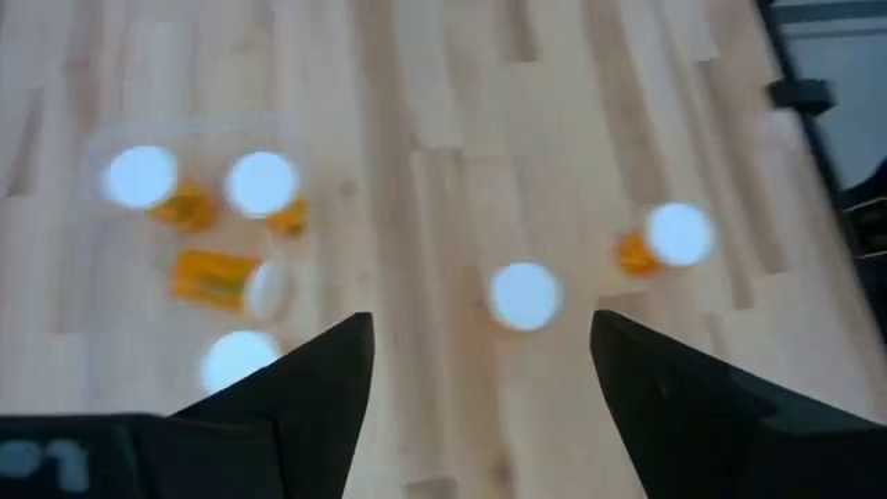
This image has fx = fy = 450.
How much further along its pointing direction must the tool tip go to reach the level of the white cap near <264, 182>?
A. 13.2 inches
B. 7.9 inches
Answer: B
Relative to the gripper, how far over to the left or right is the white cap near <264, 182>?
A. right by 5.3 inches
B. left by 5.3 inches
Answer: B
